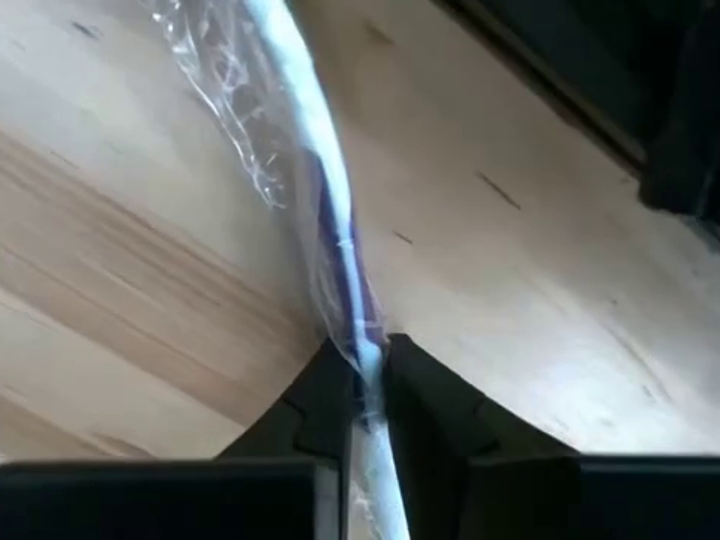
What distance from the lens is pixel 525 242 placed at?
9.3cm

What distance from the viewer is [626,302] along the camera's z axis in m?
0.099

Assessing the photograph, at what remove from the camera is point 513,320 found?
10.0 centimetres

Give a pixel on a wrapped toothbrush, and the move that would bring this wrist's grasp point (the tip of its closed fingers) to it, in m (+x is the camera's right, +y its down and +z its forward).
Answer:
[314, 197], offset (-0.011, -0.031, -0.024)

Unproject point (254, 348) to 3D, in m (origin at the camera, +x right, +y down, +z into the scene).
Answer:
(-0.022, 0.016, 0.100)

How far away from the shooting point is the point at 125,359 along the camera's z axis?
10.0cm

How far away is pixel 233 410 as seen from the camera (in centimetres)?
10.6

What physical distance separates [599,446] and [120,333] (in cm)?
10.8

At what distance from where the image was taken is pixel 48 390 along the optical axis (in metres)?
0.102

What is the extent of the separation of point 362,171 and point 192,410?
0.210ft

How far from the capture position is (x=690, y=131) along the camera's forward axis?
3.33 inches

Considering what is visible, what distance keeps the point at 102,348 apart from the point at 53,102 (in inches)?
1.93

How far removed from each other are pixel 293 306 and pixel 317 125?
1.40 inches

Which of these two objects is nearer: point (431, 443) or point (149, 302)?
point (431, 443)

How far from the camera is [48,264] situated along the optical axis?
0.090 metres

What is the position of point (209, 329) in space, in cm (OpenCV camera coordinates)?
(-3.1, 1.2, 9.7)

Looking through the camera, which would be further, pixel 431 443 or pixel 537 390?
pixel 537 390
